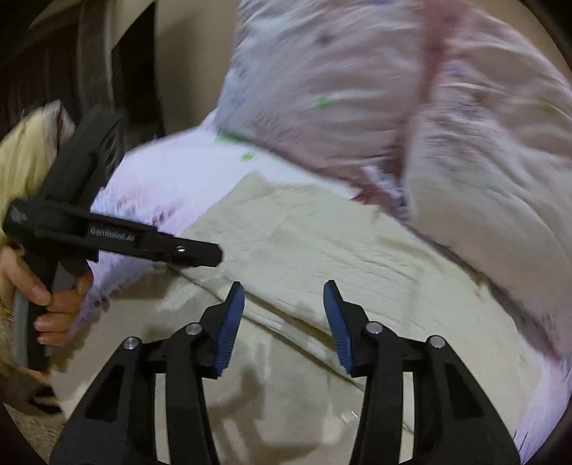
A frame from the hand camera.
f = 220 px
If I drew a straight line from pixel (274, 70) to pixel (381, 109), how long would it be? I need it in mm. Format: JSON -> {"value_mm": 181}
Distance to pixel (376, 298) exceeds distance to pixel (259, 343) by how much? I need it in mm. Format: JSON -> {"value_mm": 34}
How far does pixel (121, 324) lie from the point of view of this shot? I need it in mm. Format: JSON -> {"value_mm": 146}
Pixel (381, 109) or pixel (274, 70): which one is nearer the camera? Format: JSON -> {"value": "pixel (381, 109)"}
